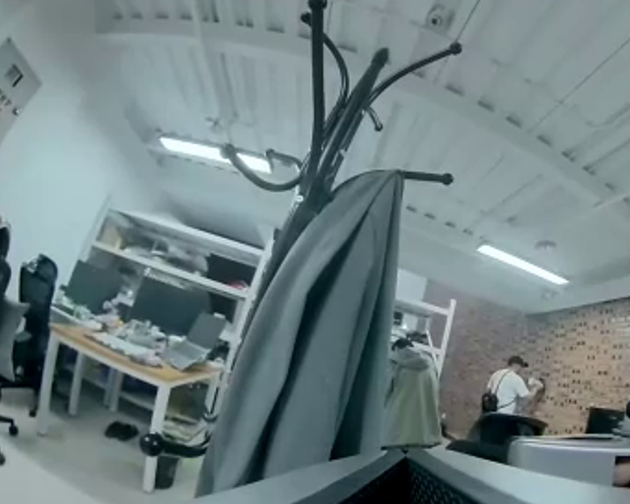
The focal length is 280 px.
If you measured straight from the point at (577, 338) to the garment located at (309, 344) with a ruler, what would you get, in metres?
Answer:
3.61
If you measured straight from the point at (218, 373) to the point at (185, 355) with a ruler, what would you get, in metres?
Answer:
0.57
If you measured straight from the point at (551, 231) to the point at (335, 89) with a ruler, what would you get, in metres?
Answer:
2.34
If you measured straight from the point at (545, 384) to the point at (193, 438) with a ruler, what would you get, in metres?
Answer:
3.73
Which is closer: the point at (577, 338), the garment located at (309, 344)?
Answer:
garment located at (309, 344)
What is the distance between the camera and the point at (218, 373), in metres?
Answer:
2.24
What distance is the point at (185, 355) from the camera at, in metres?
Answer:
1.78
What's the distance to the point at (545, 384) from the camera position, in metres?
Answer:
2.33
